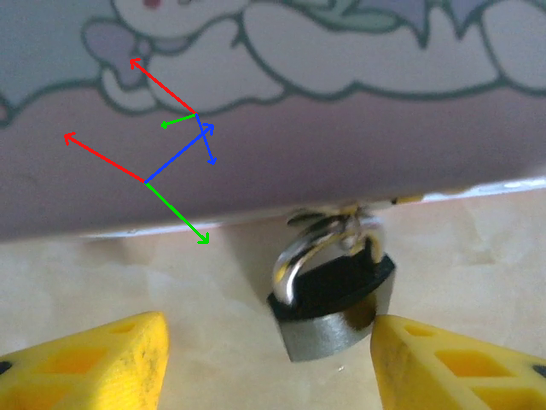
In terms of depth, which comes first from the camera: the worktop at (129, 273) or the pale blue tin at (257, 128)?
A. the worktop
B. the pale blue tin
B.
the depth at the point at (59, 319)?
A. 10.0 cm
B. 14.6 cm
A.
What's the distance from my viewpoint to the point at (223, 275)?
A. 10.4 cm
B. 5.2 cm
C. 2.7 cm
A.
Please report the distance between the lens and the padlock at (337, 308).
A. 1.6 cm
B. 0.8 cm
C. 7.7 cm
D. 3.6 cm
C.
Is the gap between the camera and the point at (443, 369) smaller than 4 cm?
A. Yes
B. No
B.
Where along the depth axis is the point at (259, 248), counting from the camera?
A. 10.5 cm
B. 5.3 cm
A.
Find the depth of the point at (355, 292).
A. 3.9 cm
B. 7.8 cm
B.
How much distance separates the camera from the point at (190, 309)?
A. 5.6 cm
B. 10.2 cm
B.
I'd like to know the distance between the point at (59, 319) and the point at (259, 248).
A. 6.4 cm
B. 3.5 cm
A.
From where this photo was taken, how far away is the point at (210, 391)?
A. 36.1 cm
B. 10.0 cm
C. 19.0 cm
B.
